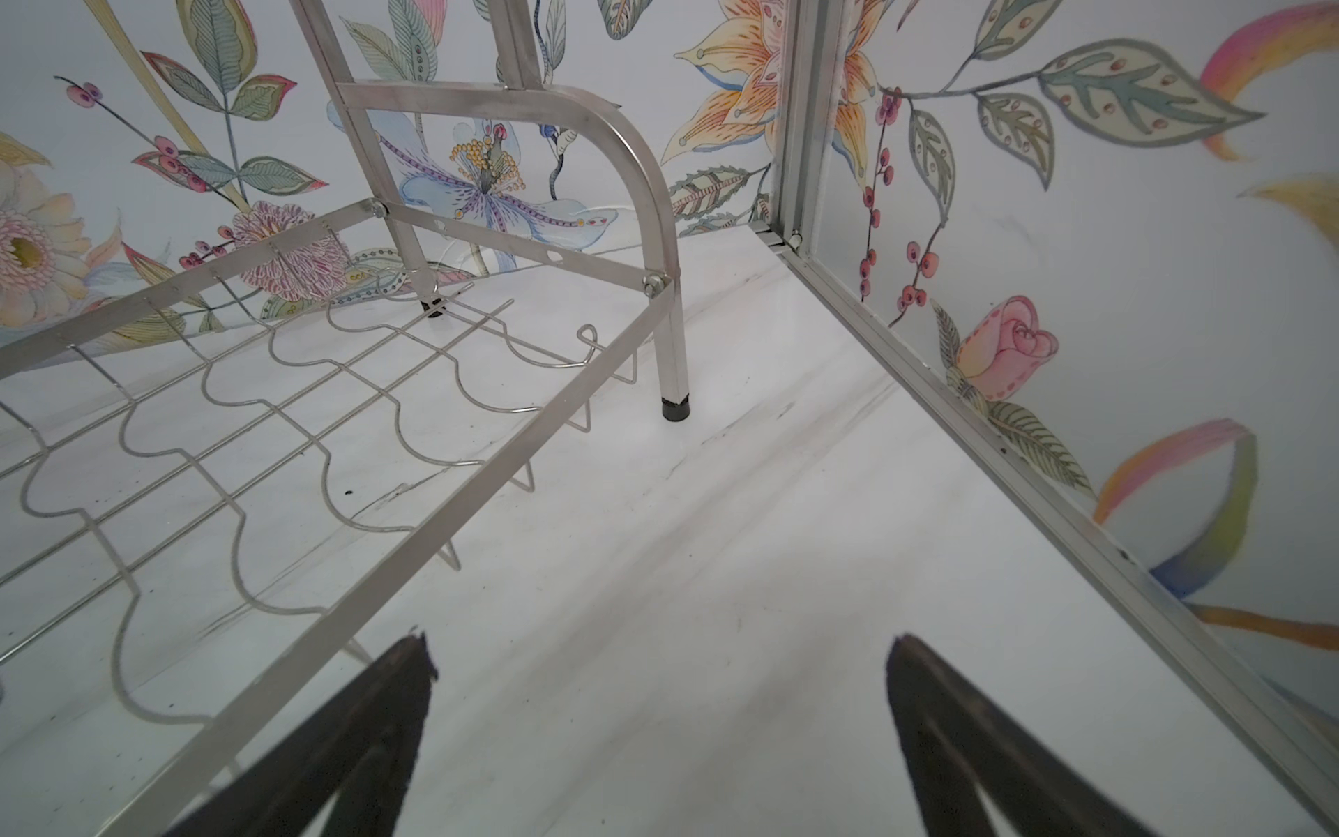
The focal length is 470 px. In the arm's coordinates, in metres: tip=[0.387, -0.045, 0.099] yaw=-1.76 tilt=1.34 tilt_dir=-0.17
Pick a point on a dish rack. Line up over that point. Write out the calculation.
Dish rack: pixel (392, 323)
Going straight down, the gripper lands at: (670, 786)
Error right in the image: about -0.208 m
Error up in the image: about 0.283 m
Image right, in the arm's axes = (cos(yaw), sin(yaw)) = (cos(-1.76), sin(-1.76)) = (-0.188, -0.982)
Image up, in the arm's axes = (-sin(yaw), cos(yaw)) = (0.982, -0.188)
Move = error right * image right + error up * image up = -0.208 * (-0.188, -0.982) + 0.283 * (0.982, -0.188) = (0.317, 0.151) m
Target = tip + move = (0.387, -0.045) + (0.317, 0.151) = (0.704, 0.106) m
Length of the move = sqrt(0.317^2 + 0.151^2) = 0.351 m
Lined up to begin with (within 0.02 m)? 0.351 >= 0.02, so no
